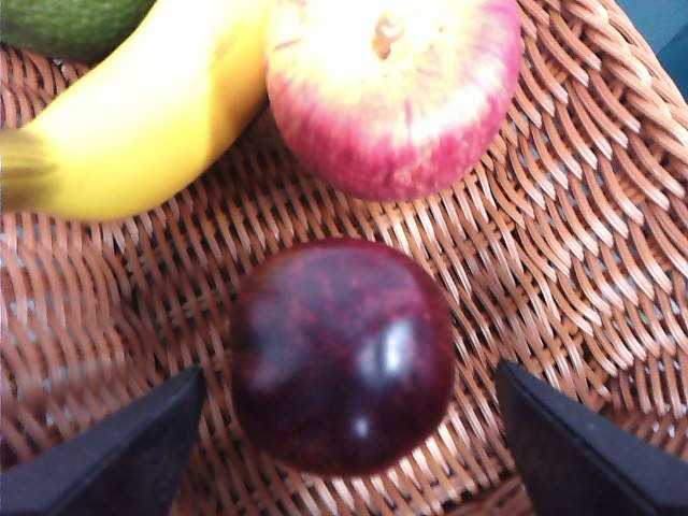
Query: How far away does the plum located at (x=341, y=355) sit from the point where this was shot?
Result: 9.9 centimeters
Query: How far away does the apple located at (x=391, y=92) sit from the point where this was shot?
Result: 11.5 centimeters
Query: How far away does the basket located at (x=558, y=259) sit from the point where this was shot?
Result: 16.1 centimeters
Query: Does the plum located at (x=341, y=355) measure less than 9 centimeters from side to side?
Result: yes
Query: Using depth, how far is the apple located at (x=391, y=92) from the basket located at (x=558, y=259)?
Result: 8.5 centimeters
